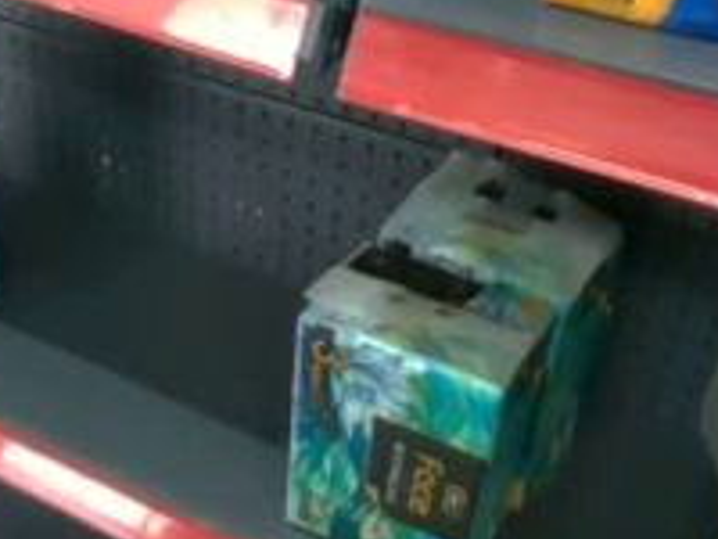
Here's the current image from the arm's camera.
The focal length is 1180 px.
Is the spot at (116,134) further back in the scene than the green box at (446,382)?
Yes
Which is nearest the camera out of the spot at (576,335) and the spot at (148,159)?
The spot at (576,335)
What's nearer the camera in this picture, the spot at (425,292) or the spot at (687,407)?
The spot at (425,292)
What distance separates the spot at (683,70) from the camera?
52.5 centimetres
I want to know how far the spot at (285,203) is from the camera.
98.4 centimetres
